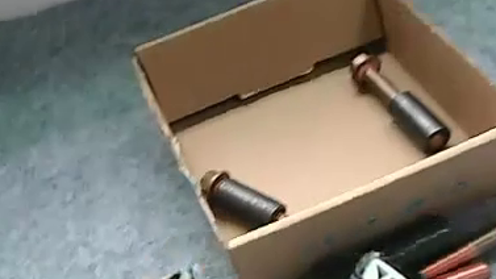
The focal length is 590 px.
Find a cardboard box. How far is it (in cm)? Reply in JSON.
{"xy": [250, 94], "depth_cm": 36.8}
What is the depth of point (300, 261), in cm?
27.8
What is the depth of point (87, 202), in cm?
34.8
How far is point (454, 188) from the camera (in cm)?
27.8
